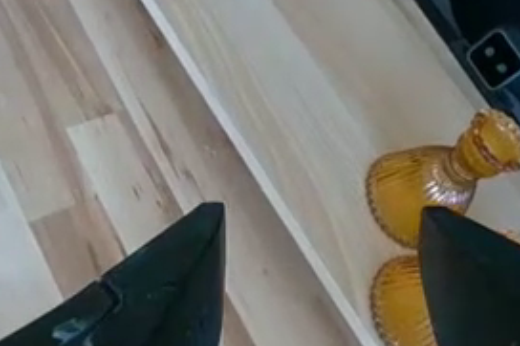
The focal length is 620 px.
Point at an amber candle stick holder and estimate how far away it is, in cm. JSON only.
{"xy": [425, 176], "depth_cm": 38.7}
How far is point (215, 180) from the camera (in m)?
0.42
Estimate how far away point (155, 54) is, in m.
0.45
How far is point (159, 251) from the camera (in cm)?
8.5
